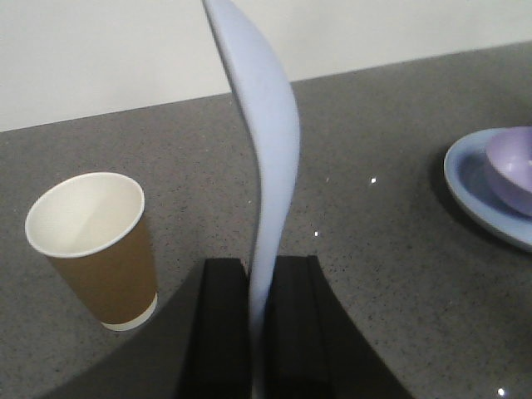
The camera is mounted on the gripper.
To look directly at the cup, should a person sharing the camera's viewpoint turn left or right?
Left
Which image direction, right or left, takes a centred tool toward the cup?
Left
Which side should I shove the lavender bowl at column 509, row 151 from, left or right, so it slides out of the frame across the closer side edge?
Left
